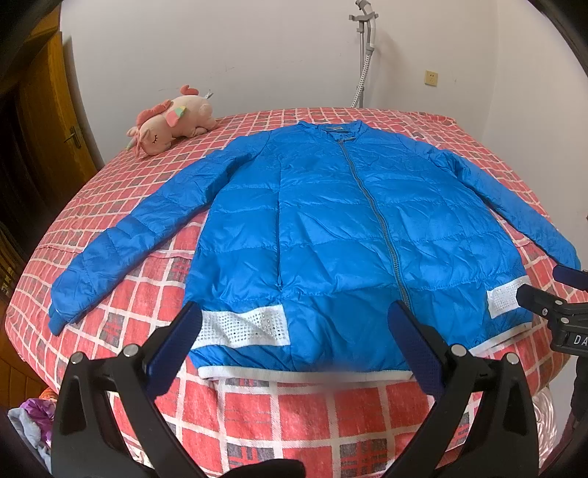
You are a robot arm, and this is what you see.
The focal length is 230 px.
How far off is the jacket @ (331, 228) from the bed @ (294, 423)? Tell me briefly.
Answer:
I'd say 20.7 cm.
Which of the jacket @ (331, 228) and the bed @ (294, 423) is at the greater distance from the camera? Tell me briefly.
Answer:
the jacket
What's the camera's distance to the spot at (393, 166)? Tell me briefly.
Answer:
38.9 cm, roughly.
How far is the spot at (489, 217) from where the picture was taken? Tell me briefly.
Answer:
Maybe 26.2 cm.
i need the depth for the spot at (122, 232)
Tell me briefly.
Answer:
Its depth is about 29.2 cm.
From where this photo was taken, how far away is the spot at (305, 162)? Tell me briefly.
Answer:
I'd say 40.1 cm.
